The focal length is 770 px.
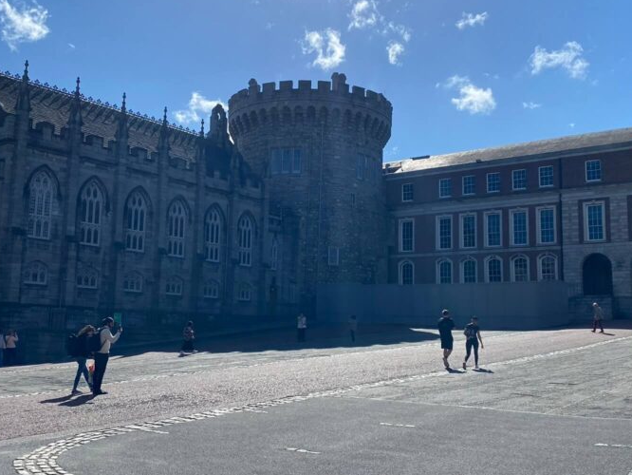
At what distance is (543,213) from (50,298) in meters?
36.0

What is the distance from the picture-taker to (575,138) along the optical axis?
61.1 m

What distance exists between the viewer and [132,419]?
1497 cm

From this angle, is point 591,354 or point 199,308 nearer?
point 591,354

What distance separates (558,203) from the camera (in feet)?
188

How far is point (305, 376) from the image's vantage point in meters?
22.7

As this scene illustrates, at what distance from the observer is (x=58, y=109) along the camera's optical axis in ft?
159

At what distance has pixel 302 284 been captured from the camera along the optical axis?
58.9 meters

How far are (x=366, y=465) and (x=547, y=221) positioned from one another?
167ft

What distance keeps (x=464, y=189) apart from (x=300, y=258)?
14838mm

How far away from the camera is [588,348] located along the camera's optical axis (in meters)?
30.0

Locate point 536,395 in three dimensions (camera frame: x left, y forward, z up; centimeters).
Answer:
(-497, 1727, -356)

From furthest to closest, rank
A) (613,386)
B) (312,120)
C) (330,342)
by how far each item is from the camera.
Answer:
(312,120), (330,342), (613,386)

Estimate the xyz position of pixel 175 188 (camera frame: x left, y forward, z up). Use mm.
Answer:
(9303, 50781, 3232)

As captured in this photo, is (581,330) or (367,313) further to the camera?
(367,313)

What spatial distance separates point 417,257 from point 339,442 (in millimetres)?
53075

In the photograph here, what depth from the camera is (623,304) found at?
5210 centimetres

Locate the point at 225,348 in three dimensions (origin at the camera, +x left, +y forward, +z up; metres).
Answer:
(4.37, 37.14, -5.33)

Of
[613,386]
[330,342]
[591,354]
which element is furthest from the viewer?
[330,342]

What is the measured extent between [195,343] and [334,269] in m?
22.2

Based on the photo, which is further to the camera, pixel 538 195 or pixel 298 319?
pixel 538 195

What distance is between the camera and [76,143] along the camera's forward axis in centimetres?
4463

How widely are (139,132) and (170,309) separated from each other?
13.7 metres
